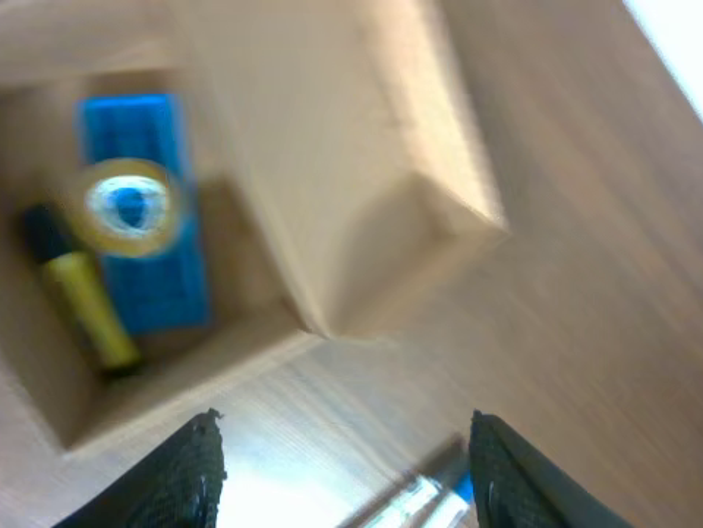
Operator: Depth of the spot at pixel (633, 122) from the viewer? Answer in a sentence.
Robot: I'd say 16.1in.
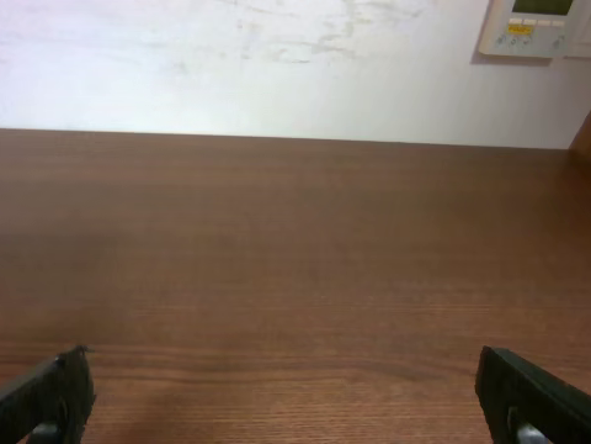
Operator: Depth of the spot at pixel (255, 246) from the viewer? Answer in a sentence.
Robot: I'd say 15.7in.
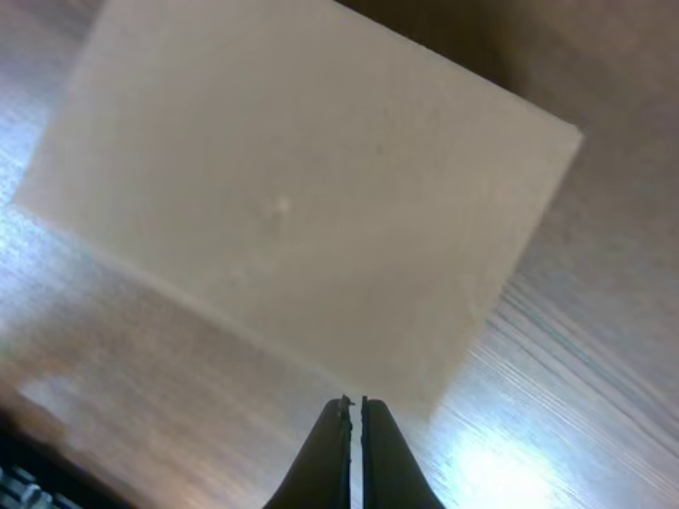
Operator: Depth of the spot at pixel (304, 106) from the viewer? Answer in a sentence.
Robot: I'd say 7.4in.
